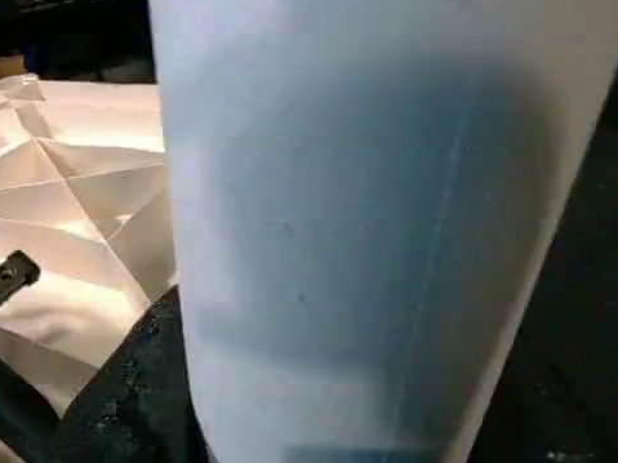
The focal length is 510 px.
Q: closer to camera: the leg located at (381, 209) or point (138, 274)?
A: leg located at (381, 209)
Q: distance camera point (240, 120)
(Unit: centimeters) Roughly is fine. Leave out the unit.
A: 5
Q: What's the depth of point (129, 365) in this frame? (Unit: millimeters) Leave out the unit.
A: 68
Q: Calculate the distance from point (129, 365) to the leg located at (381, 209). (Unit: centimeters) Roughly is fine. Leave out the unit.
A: 4
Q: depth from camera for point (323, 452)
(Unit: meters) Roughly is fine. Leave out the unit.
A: 0.06
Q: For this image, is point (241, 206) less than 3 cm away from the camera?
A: No
